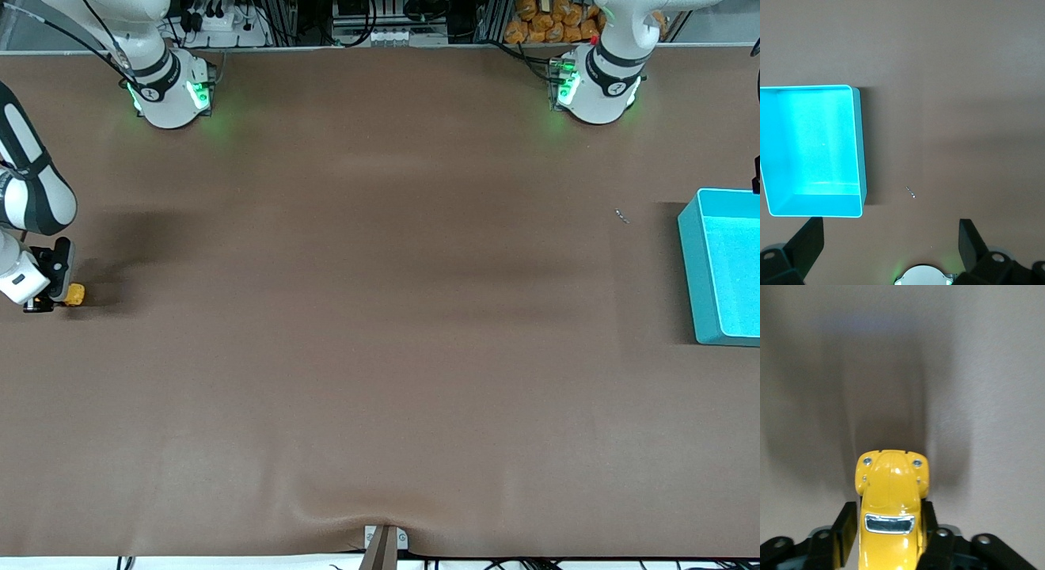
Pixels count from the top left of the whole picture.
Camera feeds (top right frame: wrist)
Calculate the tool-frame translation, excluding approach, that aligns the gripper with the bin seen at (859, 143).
98 mm left, 34 mm up.

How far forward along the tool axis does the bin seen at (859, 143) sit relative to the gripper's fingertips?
372 mm.

